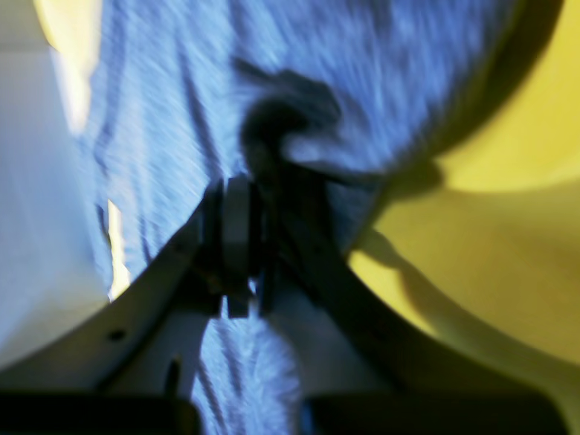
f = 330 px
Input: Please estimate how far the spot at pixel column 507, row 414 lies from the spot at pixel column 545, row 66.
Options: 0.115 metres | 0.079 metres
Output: 0.079 metres
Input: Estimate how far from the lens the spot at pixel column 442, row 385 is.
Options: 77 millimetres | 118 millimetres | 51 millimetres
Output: 51 millimetres
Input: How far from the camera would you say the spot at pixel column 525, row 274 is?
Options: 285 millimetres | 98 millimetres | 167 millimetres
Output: 98 millimetres
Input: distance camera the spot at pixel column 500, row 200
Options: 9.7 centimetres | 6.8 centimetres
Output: 9.7 centimetres
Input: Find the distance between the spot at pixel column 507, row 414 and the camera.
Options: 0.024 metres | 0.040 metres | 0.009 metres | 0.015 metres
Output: 0.040 metres
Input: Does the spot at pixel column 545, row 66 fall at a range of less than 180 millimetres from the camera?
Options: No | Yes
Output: Yes
